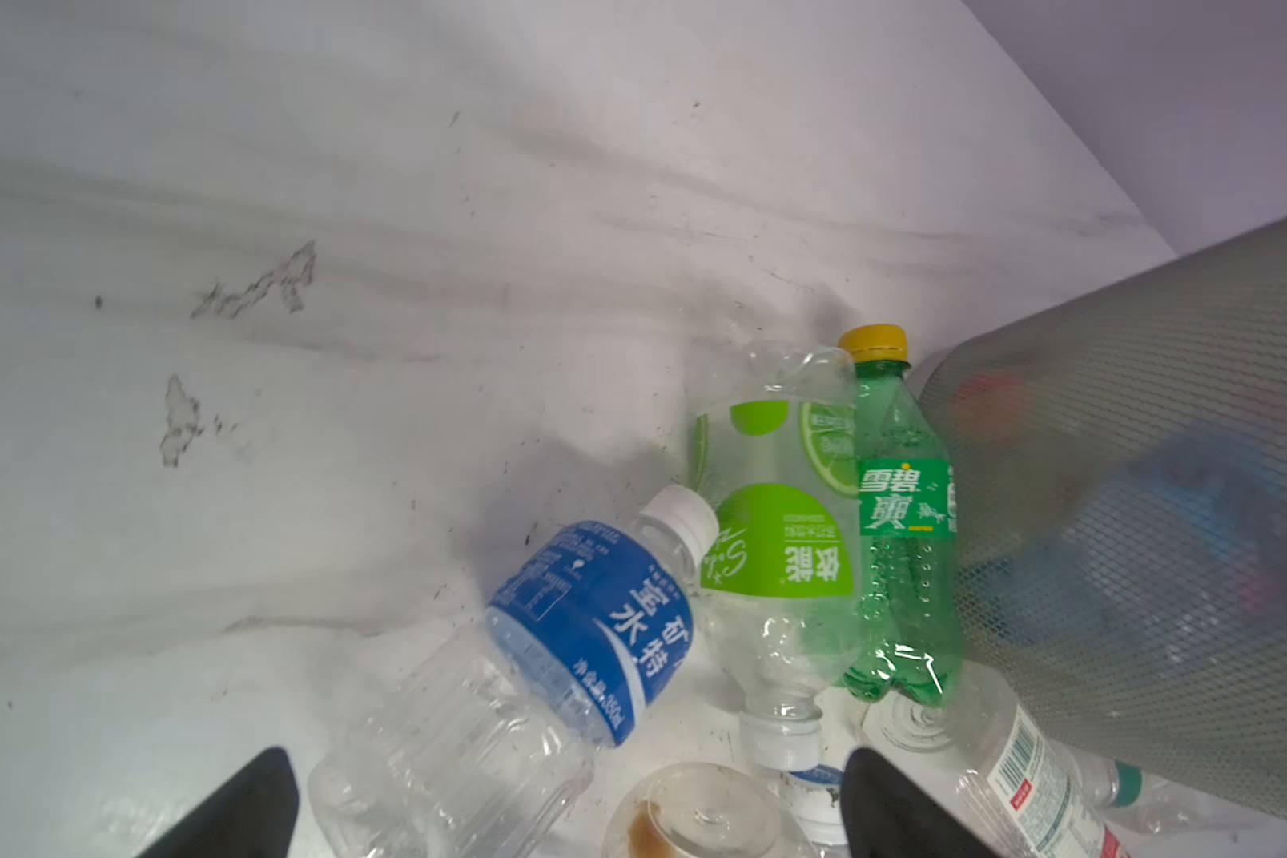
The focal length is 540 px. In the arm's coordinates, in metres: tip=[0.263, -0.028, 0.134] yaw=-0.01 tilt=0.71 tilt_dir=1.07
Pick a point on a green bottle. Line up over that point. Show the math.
Green bottle: pixel (900, 532)
Spot straight below the gripper: (446, 662)
Gap right in the image ≈ 0.179 m
Gap up in the image ≈ 0.047 m
Image right, in the arm's axes = (cos(yaw), sin(yaw)) = (cos(-0.01), sin(-0.01)) = (1.000, -0.010)
Image up, in the arm's axes = (-sin(yaw), cos(yaw)) = (0.010, 1.000)
Move = gap right × image right + gap up × image up = 0.179 × (1.000, -0.010) + 0.047 × (0.010, 1.000) = (0.179, 0.045) m
Goal = tip + move = (0.263, -0.028) + (0.179, 0.045) = (0.442, 0.017) m
Distance to move = √(0.179² + 0.045²) = 0.185 m
Lined up before moving (within 0.02 m)? 0.185 ≥ 0.02, so no
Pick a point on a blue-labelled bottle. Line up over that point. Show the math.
Blue-labelled bottle: pixel (569, 633)
Spot straight below the gripper: (446, 662)
Gap right in the image ≈ 0.029 m
Gap up in the image ≈ 0.015 m
Image right, in the arm's axes = (cos(yaw), sin(yaw)) = (cos(-0.01), sin(-0.01)) = (1.000, -0.010)
Image up, in the arm's axes = (-sin(yaw), cos(yaw)) = (0.010, 1.000)
Move = gap right × image right + gap up × image up = 0.029 × (1.000, -0.010) + 0.015 × (0.010, 1.000) = (0.029, 0.015) m
Goal = tip + move = (0.263, -0.028) + (0.029, 0.015) = (0.292, -0.013) m
Distance to move = √(0.029² + 0.015²) = 0.033 m
Lined up before moving (within 0.02 m)? 0.033 ≥ 0.02, so no
